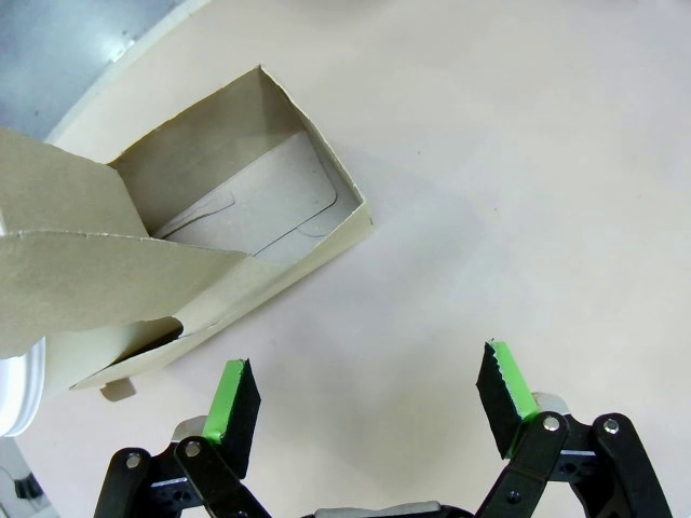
I'm checking: the low brown cardboard carrier seen at <249, 227> further than 600 millimeters from the camera? Answer yes or no. Answer: No
Range to the spot at pixel <475, 72>? [millimetres] No need to be exact. Answer: 237
Please verify whether the lens is less than 49 millimeters from the spot at pixel <230, 424>. Answer yes or no. Answer: No
